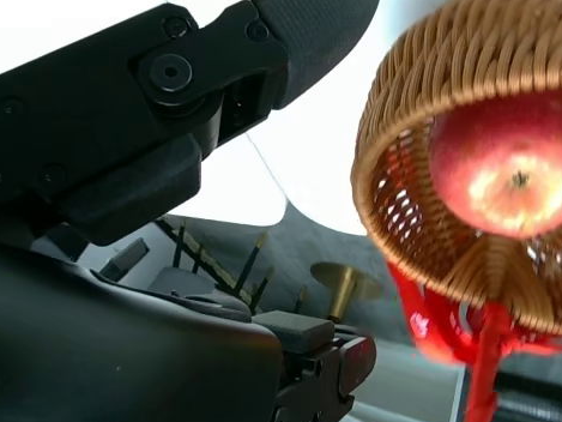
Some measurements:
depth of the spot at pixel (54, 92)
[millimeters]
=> 70 millimeters
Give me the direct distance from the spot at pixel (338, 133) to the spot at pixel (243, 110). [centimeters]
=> 24.3 centimeters
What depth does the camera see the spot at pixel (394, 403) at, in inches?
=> 126.1 inches
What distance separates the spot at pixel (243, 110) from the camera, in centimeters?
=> 9.6 centimeters
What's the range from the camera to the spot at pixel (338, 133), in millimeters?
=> 332 millimeters
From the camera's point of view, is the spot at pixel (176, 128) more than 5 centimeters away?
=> yep
